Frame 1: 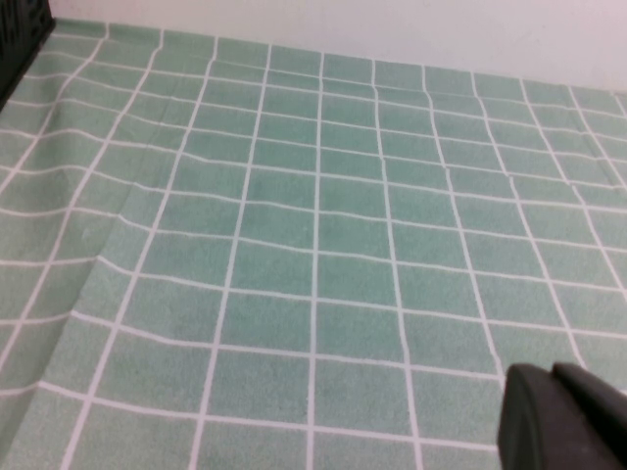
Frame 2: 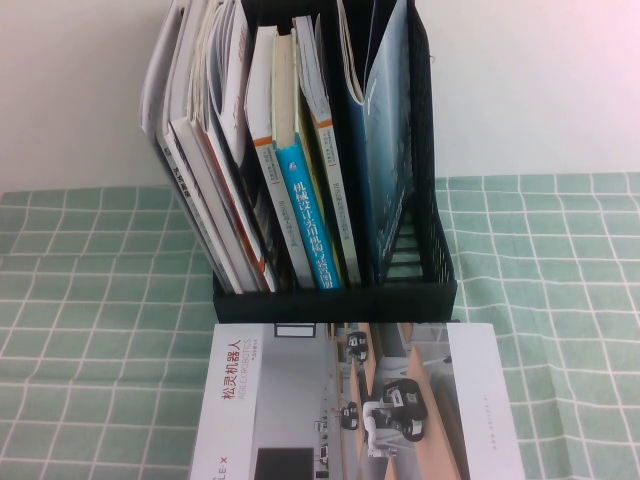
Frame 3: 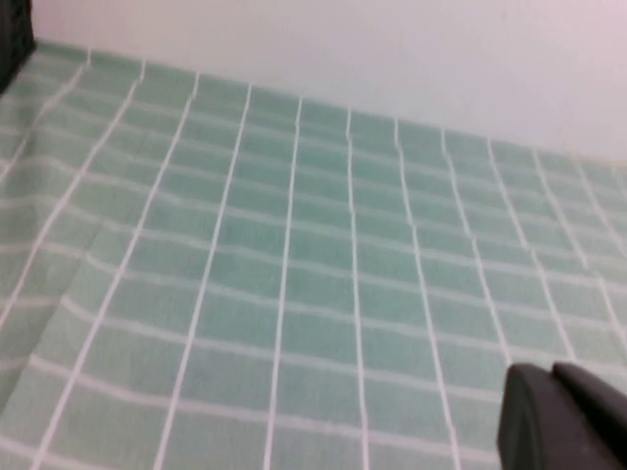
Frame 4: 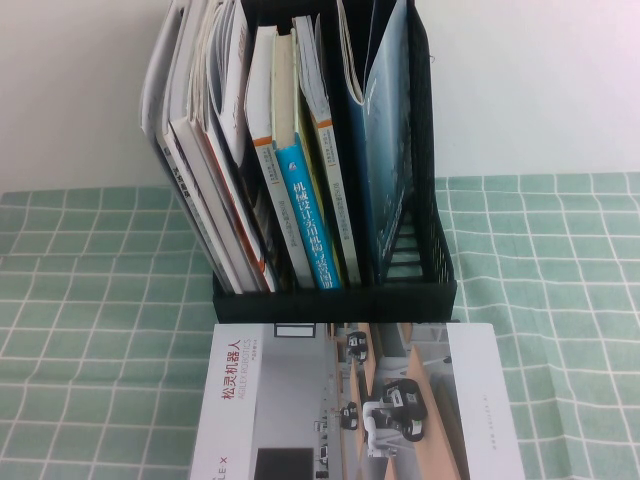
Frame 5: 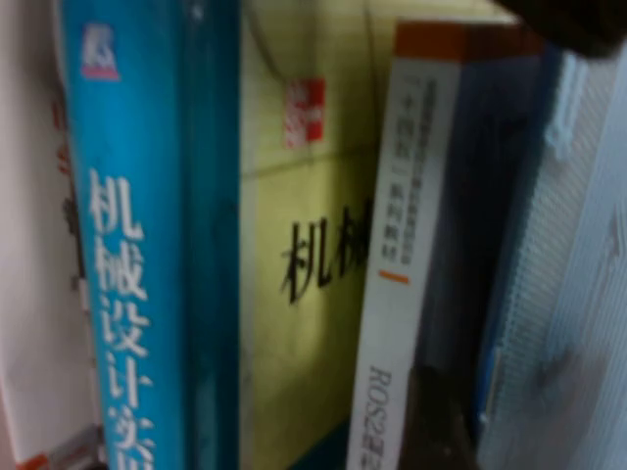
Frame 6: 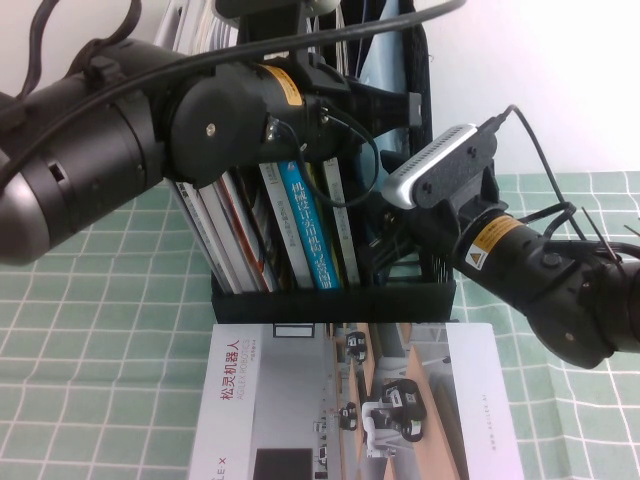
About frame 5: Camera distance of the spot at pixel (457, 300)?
Estimated at 114 millimeters.
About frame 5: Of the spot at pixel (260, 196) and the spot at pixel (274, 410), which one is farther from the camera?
The spot at pixel (274, 410), I'd say.
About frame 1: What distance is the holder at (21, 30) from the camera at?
453 millimeters.
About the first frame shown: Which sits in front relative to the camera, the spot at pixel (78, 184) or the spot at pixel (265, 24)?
the spot at pixel (78, 184)
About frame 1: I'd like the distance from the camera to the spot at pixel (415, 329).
It's about 324 millimeters away.
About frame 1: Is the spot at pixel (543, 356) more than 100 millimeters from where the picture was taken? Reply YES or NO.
YES.
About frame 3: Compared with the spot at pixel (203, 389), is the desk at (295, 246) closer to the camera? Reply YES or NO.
NO.
